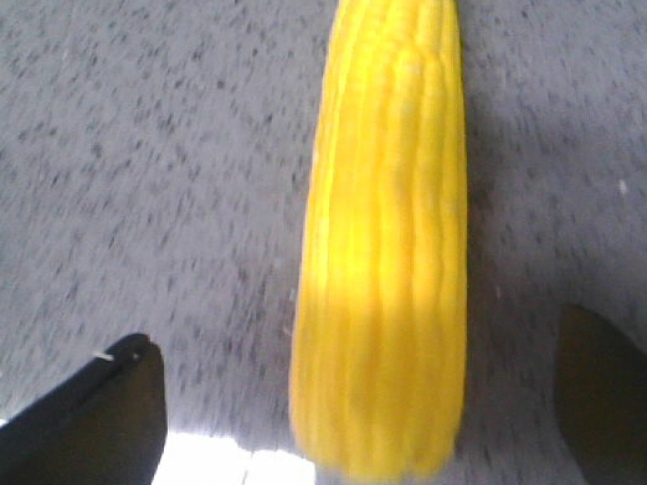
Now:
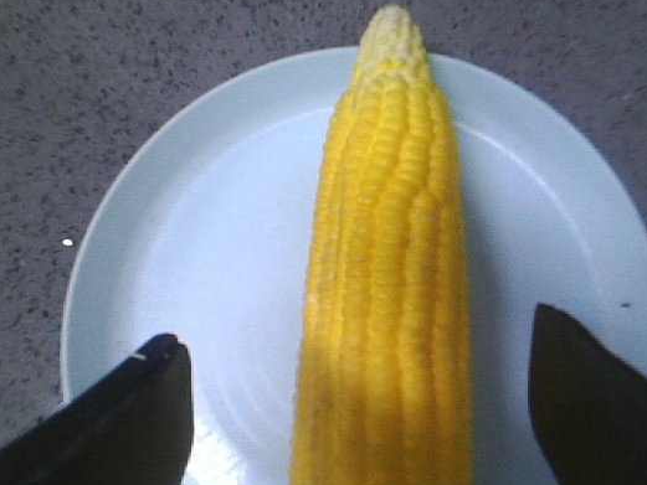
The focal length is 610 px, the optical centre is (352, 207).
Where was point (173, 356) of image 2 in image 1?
on the gripper
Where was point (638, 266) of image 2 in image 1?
out of view
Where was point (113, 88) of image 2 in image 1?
out of view
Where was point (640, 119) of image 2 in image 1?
out of view
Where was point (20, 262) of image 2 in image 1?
out of view
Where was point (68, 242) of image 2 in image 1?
out of view
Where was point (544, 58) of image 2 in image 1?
out of view
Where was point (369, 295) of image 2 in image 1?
moved
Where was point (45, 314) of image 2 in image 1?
out of view
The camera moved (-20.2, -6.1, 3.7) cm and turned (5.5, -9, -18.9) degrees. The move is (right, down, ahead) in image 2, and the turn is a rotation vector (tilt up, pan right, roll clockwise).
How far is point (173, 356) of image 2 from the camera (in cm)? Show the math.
Match in image 1: it moves with the camera, so can't triangulate
Depth ≈ 10.5 cm
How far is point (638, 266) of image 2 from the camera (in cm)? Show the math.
Match in image 1: out of view, so can't triangulate
Depth ≈ 18.6 cm
